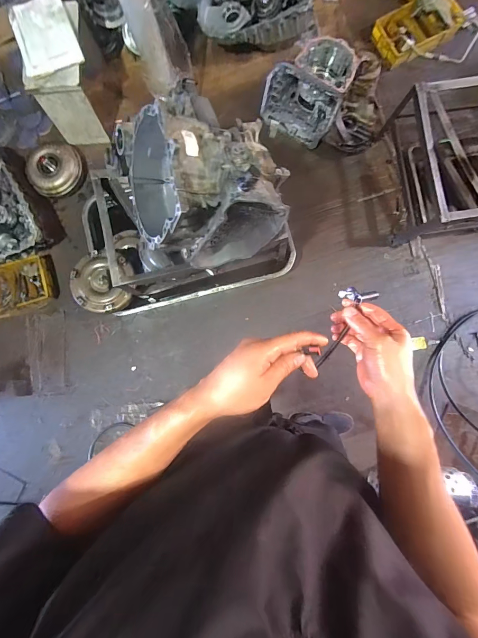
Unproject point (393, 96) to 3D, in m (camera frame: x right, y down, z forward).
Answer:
(0.827, -1.198, 1.715)

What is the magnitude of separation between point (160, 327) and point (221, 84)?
1249 mm

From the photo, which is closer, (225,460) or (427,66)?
(225,460)

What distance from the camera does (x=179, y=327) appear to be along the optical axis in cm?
139.7

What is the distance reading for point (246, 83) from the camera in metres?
1.459

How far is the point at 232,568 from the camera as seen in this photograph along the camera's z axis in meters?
0.218

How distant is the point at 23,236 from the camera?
131.0 cm

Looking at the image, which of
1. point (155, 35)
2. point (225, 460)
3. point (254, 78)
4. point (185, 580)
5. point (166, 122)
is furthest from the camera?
point (254, 78)

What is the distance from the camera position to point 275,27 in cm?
132.2

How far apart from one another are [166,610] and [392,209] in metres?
1.535

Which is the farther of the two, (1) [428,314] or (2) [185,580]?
(1) [428,314]

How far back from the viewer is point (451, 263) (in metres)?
1.341

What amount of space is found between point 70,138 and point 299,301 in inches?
51.11

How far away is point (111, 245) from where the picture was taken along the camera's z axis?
104.7 cm

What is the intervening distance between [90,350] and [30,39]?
1230 mm

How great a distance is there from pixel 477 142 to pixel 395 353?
1.431 meters

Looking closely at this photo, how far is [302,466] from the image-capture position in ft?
1.105

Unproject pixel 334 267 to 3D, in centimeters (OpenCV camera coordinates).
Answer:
(41.1, -22.5, 139.3)

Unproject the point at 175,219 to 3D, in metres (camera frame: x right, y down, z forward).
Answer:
(-0.144, -0.227, 0.725)

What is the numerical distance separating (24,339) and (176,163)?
118.8 centimetres

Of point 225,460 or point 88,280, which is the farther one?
point 88,280

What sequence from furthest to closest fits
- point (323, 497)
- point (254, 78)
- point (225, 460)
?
point (254, 78), point (225, 460), point (323, 497)

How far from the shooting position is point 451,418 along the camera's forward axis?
1.318 meters
